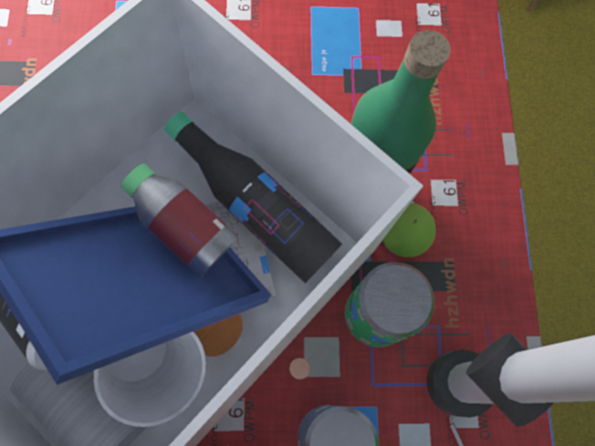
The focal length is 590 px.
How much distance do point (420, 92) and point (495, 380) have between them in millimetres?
245

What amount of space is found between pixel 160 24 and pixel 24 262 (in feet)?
0.853

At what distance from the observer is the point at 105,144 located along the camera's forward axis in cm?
64.4

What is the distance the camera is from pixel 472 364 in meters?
0.526

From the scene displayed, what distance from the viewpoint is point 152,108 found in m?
0.669

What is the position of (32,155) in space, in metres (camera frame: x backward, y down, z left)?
(-0.553, -0.064, 0.250)

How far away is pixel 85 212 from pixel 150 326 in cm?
27.1

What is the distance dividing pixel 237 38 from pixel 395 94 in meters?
0.148

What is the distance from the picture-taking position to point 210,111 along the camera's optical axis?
0.726 meters

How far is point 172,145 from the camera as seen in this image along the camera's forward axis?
28.06 inches

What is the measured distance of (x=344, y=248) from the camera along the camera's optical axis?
688 millimetres

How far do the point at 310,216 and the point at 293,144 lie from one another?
8.1 centimetres

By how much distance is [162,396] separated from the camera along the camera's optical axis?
51.8 cm

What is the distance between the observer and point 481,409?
0.613 meters

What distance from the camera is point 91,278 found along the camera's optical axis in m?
0.474

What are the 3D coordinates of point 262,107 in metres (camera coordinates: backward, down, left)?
(-0.589, -0.116, 0.035)

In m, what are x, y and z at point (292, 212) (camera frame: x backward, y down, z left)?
(-0.619, -0.011, 0.005)

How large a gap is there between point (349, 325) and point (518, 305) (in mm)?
204
